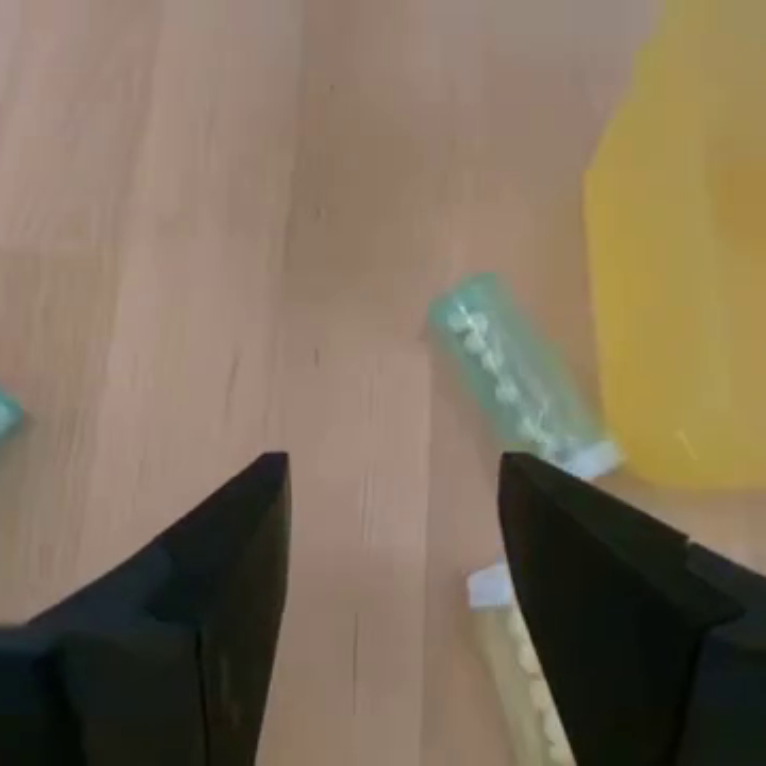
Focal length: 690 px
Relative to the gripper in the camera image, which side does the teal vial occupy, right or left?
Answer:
right
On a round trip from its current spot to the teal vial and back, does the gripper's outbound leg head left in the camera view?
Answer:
no
